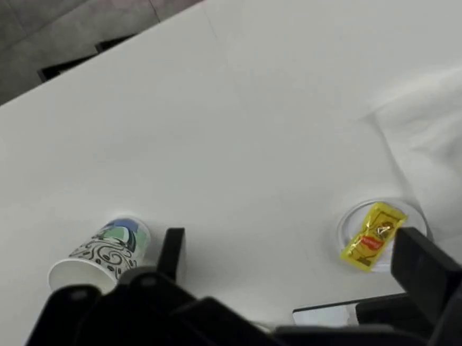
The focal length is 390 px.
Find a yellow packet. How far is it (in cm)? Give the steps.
Location: (383, 220)
Edge pixels: (353, 264), (393, 207)
Apparent size = √((393 − 353)² + (264 − 207)²) = 70 px
Actual size ≈ 7.7 cm
Distance = focal length × actual size / apparent size = 390 × 7.7 / 70 = 42.9 cm
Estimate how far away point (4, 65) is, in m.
1.415
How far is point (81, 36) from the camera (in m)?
1.297
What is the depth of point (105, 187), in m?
0.482
